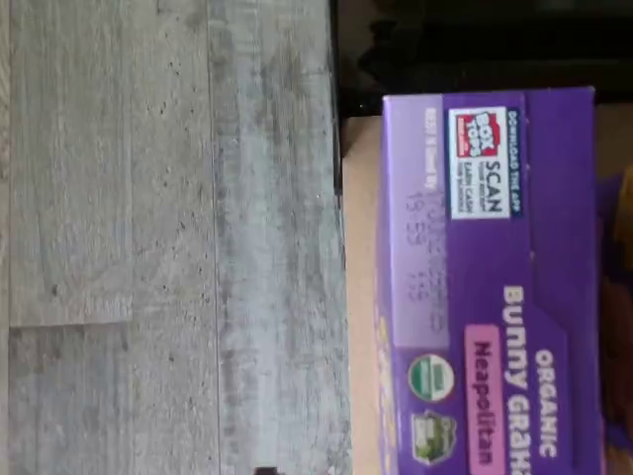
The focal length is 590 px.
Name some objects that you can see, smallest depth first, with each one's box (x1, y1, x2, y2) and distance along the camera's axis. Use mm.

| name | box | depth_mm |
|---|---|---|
| purple cracker box | [375, 88, 603, 475] | 129 |
| cardboard box | [343, 105, 633, 475] | 329 |

